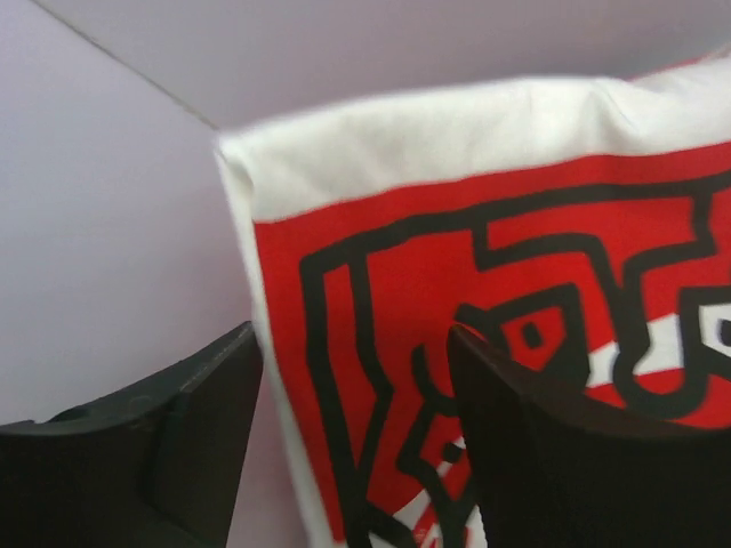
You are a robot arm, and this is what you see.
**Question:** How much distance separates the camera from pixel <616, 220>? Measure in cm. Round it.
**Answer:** I'd say 18 cm.

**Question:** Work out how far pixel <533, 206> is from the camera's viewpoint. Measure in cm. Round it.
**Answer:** Close to 17 cm.

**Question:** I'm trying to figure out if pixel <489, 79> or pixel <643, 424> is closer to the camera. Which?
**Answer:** That would be pixel <643, 424>.

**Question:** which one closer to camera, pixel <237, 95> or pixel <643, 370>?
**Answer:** Looks like pixel <643, 370>.

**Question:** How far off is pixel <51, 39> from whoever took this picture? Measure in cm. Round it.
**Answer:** It's about 16 cm away.

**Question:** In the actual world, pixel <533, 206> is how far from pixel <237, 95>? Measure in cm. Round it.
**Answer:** Around 15 cm.

